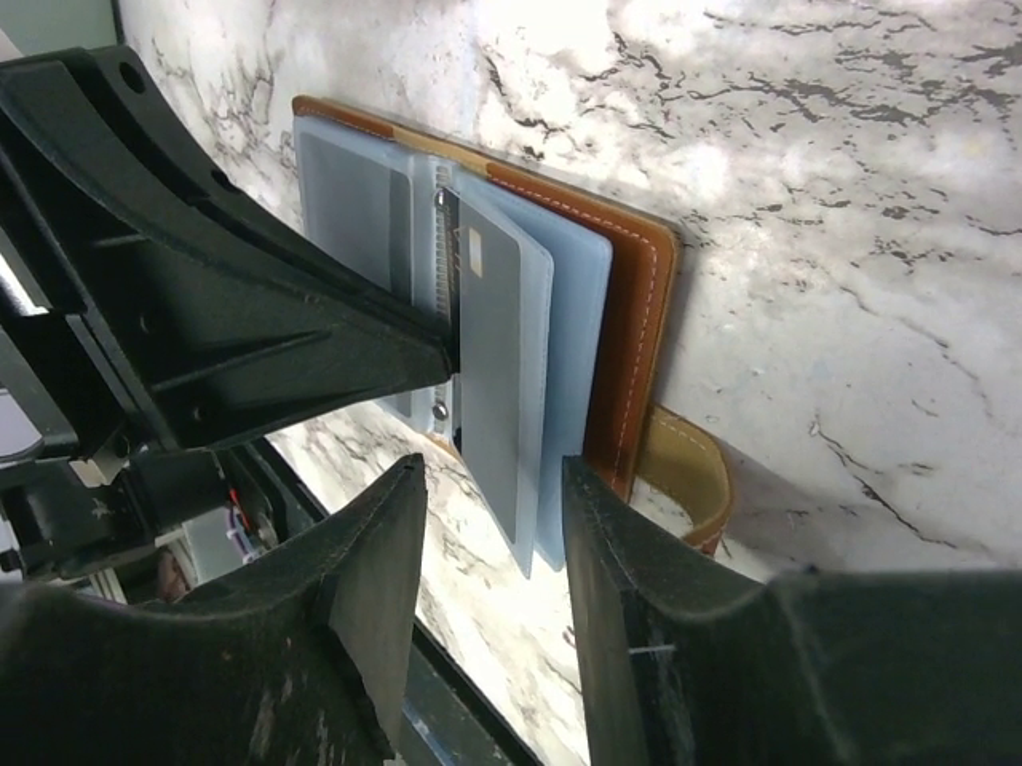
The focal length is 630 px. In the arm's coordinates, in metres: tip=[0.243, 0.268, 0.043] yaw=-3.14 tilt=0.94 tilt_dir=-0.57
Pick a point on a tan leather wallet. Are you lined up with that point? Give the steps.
Tan leather wallet: pixel (636, 438)
Going straight down, the gripper lands at: (527, 453)
Gap right in the picture ≈ 0.022 m
Gap up in the picture ≈ 0.008 m
Picture right, in the arm's axes = (cos(yaw), sin(yaw)) = (cos(-3.14), sin(-3.14)) = (-1.000, -0.002)
Picture up, in the arm's axes = (-sin(yaw), cos(yaw)) = (0.002, -1.000)
Move = gap right * picture right + gap up * picture up = 0.022 * (-1.000, -0.002) + 0.008 * (0.002, -1.000) = (-0.022, -0.008) m
Target = tip + move = (0.243, 0.268) + (-0.022, -0.008) = (0.221, 0.260) m
Distance to move = sqrt((-0.022)^2 + (-0.008)^2) = 0.023 m
Lined up (within 0.02 m)? 0.023 >= 0.02, so no
